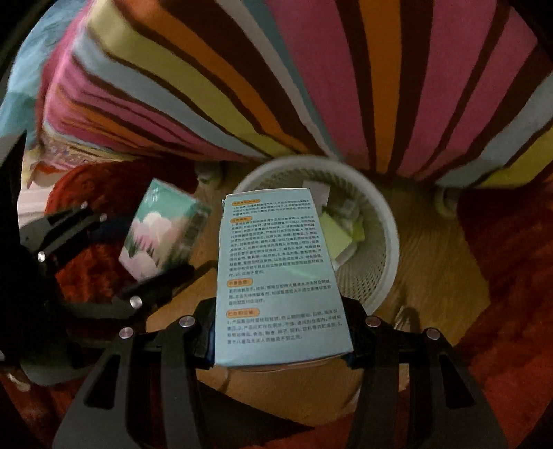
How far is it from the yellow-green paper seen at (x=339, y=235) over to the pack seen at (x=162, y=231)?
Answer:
Somewhere around 11.7 inches.
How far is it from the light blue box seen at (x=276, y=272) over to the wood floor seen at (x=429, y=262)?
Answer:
Somewhere around 19.0 inches.
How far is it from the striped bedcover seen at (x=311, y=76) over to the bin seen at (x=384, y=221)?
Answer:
Somewhere around 7.7 inches.
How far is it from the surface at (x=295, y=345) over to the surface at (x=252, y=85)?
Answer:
Somewhere around 4.8 inches.
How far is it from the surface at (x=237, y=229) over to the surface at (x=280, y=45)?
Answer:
Somewhere around 3.4 inches.
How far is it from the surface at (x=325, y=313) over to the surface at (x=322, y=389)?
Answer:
Somewhere around 27.0 inches.
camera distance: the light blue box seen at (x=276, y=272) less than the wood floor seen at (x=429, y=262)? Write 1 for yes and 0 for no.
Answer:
1
